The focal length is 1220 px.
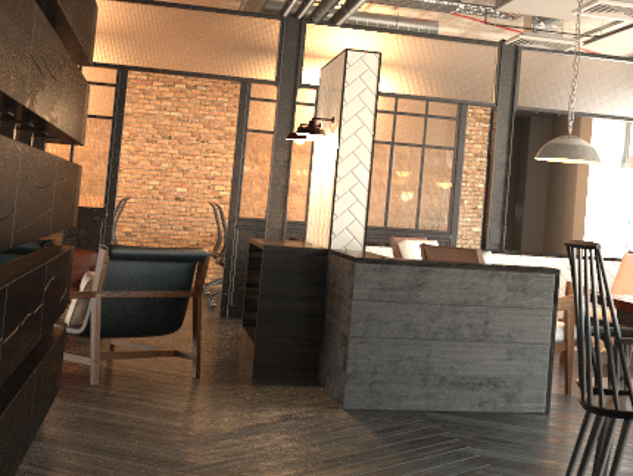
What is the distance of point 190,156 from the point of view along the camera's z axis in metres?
15.6

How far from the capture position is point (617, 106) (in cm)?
1132

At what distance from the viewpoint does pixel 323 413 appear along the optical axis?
671 cm

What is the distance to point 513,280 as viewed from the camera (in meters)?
6.93

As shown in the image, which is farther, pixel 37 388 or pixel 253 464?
pixel 253 464

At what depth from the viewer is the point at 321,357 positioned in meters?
7.88

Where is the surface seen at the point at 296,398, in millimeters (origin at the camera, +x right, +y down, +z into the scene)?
(-78, 899, 7177)

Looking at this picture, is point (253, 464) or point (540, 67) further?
point (540, 67)

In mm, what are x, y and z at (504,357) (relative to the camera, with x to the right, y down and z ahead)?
(1068, 679, 6941)

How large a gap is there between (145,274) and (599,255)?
13.4ft

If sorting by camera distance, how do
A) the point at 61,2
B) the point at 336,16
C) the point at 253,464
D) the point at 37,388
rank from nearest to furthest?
1. the point at 61,2
2. the point at 37,388
3. the point at 253,464
4. the point at 336,16

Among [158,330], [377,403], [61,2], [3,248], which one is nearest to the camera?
[3,248]

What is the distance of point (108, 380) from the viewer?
7574 millimetres

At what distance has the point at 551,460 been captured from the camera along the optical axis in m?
5.61

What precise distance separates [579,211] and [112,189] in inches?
242

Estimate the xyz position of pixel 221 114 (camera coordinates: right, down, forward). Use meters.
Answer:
(-1.11, -1.54, 15.66)

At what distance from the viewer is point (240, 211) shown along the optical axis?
12.0 meters

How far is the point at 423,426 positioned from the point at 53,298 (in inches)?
81.3

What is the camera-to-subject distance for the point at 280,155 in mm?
10973

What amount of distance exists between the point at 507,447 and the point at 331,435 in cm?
84

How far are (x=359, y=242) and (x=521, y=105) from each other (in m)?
3.78

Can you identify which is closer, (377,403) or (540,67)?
(377,403)

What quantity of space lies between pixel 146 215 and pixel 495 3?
6601 mm
